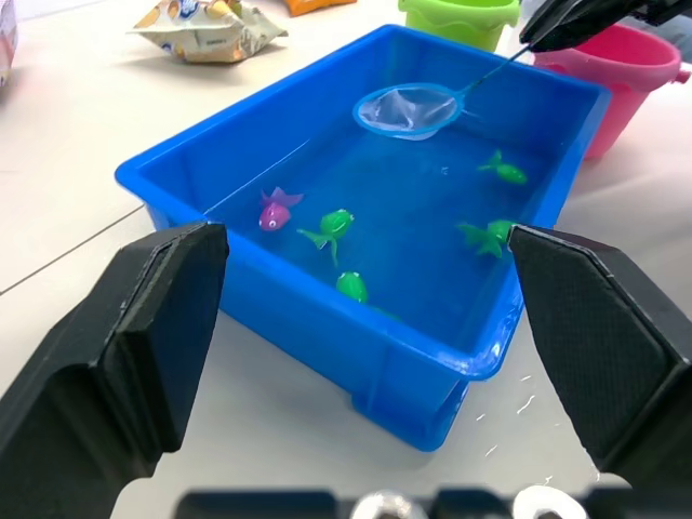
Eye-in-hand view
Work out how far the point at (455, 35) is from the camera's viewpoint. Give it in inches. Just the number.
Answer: 13.7
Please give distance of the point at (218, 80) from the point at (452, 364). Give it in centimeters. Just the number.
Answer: 41.2
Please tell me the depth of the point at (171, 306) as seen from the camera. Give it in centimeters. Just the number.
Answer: 6.4
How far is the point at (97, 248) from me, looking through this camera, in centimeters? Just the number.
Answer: 25.6
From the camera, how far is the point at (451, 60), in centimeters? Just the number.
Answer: 34.6
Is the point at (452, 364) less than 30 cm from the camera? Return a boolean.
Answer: true
